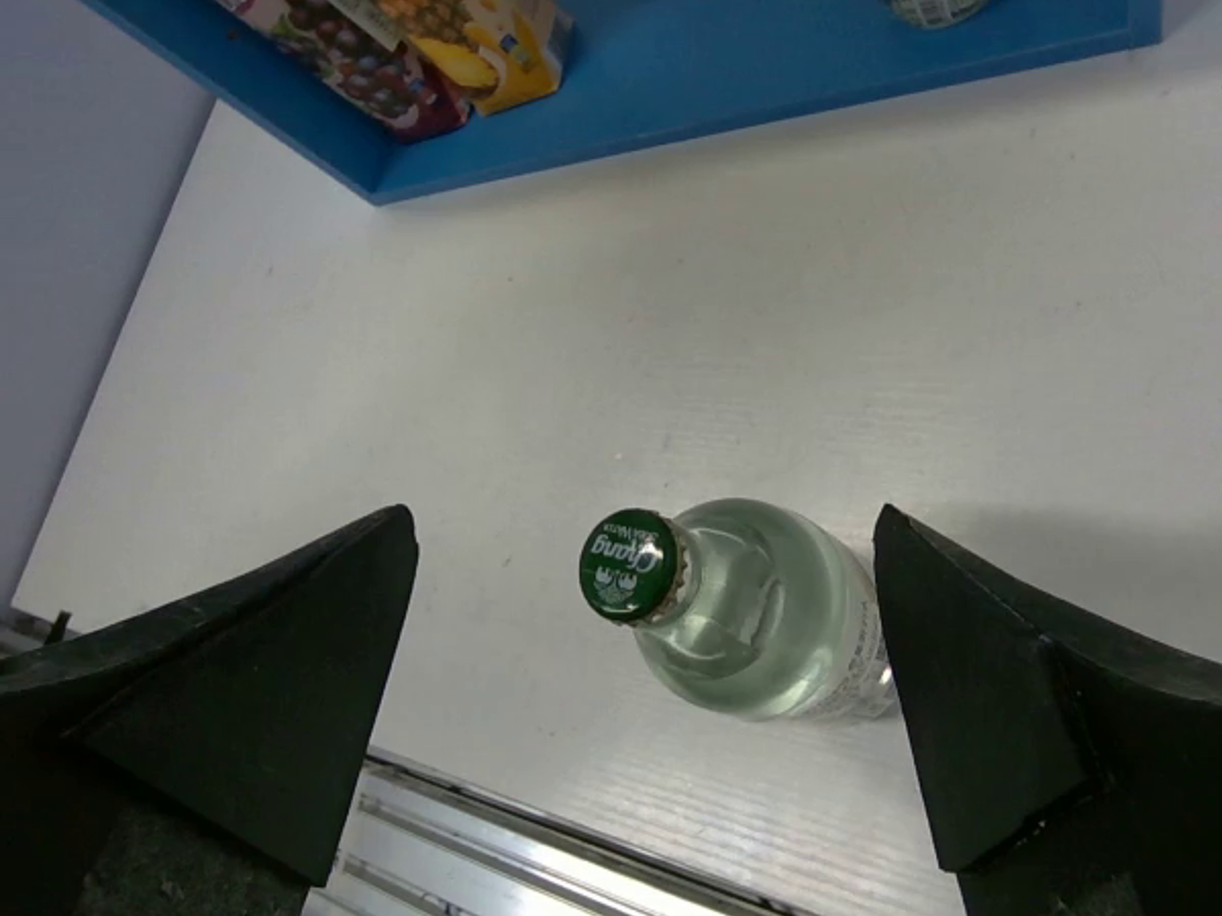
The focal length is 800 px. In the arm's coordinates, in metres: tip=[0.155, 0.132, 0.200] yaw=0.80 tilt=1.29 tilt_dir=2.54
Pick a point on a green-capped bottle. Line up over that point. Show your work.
Green-capped bottle: at (749, 608)
Where the gripper would land: (808, 598)
Offset right in the image ≈ -0.011 m
Offset up in the image ≈ -0.004 m
Image right, in the arm's axes = (cos(yaw), sin(yaw)) = (cos(0.80), sin(0.80)) = (0.697, 0.717)
Image up, in the arm's axes = (-sin(yaw), cos(yaw)) = (-0.717, 0.697)
Move = offset right · image right + offset up · image up = -0.011 · (0.697, 0.717) + (-0.004) · (-0.717, 0.697) = (-0.005, -0.011) m
Goal = tip + move = (0.155, 0.132) + (-0.005, -0.011) = (0.150, 0.121) m
Distance to move = √((-0.005)² + (-0.011)²) = 0.012 m
Lined up before moving (within 0.02 m)? 0.012 < 0.02, so yes
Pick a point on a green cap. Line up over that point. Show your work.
Green cap: at (633, 549)
Where the gripper would land: (808, 598)
Offset right in the image ≈ -0.023 m
Offset up in the image ≈ 0.005 m
Image right, in the arm's axes = (cos(yaw), sin(yaw)) = (cos(0.80), sin(0.80)) = (0.697, 0.717)
Image up, in the arm's axes = (-sin(yaw), cos(yaw)) = (-0.717, 0.697)
Move = offset right · image right + offset up · image up = -0.023 · (0.697, 0.717) + 0.005 · (-0.717, 0.697) = (-0.020, -0.013) m
Goal = tip + move = (0.155, 0.132) + (-0.020, -0.013) = (0.135, 0.119) m
Distance to move = √((-0.020)² + (-0.013)²) = 0.024 m
Lined up before moving (within 0.02 m)? 0.024 ≥ 0.02, so no
